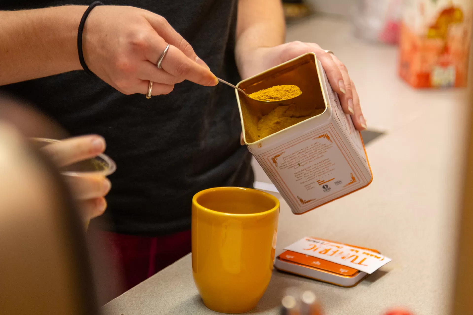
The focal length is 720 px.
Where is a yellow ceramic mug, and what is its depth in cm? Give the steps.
Position in the image: (233, 246)
Opposite edges: (229, 312), (236, 187)
Size in pixels = √((236 - 229)² + (312 - 187)²) = 125 px
Real size ≈ 10.7 cm
Distance from the camera = focal length · real size / size in pixels = 720 · 10.7 / 125 = 61.6 cm
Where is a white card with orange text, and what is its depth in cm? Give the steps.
Position in the image: (340, 253)
Opposite edges: (284, 248), (385, 264)
Size in pixels = √((385 - 284)² + (264 - 248)²) = 102 px
Real size ≈ 10.0 cm
Distance from the camera = focal length · real size / size in pixels = 720 · 10.0 / 102 = 70.6 cm
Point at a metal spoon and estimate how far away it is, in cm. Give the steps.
Position in the image: (250, 96)
Opposite edges: (218, 80), (296, 96)
Size in pixels = √((296 - 218)² + (96 - 80)²) = 80 px
Real size ≈ 7.5 cm
Distance from the camera = focal length · real size / size in pixels = 720 · 7.5 / 80 = 67.5 cm
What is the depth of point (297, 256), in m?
0.70
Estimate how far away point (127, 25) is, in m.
0.61
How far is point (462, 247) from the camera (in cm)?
36.8
